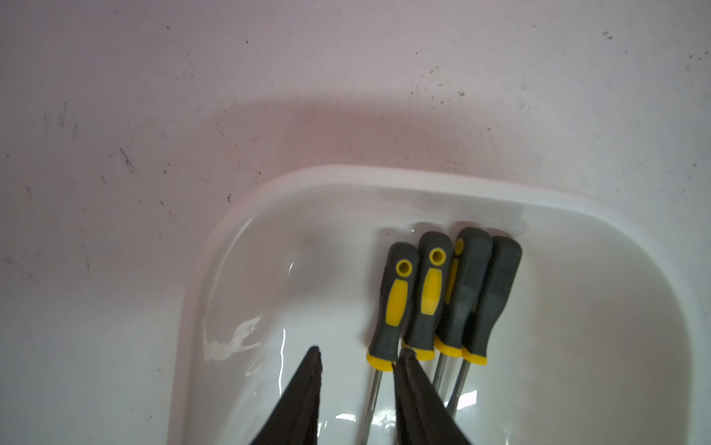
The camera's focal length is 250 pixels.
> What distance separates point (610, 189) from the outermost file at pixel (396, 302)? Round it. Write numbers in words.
Fourteen centimetres.
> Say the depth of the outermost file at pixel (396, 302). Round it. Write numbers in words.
Thirteen centimetres.
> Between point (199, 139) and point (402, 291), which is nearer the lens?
Point (402, 291).
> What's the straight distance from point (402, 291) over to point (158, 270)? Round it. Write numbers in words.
Fourteen centimetres.
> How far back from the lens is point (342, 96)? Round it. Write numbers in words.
Fifteen centimetres.
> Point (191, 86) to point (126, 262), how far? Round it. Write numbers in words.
Ten centimetres.
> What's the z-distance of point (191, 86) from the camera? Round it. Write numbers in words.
Fifteen centimetres.
